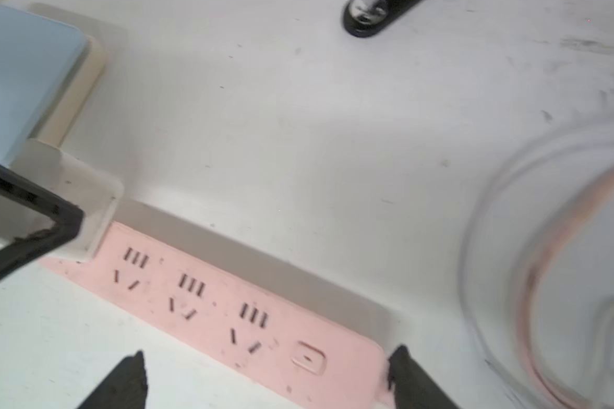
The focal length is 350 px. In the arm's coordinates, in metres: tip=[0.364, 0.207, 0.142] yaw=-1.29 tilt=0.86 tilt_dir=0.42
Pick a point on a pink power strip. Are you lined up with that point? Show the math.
Pink power strip: at (309, 359)
Where the gripper would land, going straight down: (294, 354)
Offset right in the picture: about 0.009 m
Offset up in the picture: about -0.002 m
Picture right, in the arm's axes = (cos(yaw), sin(yaw)) = (cos(-1.29), sin(-1.29)) = (0.277, -0.961)
Picture up, in the arm's axes = (-sin(yaw), cos(yaw)) = (0.961, 0.277)
Move = offset right * picture right + offset up * picture up = 0.009 * (0.277, -0.961) + (-0.002) * (0.961, 0.277) = (0.001, -0.009) m
Target = tip + move = (0.364, 0.207) + (0.001, -0.009) = (0.365, 0.198) m
Length of the move = sqrt(0.001^2 + (-0.009)^2) = 0.009 m
Lined up (within 0.02 m)? 0.009 < 0.02, so yes
